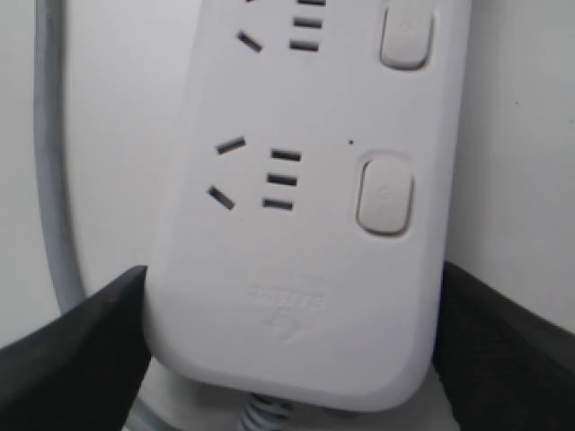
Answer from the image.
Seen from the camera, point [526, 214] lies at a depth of fourteen centimetres.
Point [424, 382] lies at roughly thirteen centimetres from the camera.
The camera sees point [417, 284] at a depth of ten centimetres.
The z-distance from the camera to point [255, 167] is eleven centimetres.
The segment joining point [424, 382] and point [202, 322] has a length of seven centimetres.
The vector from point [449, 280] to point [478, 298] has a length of one centimetre.
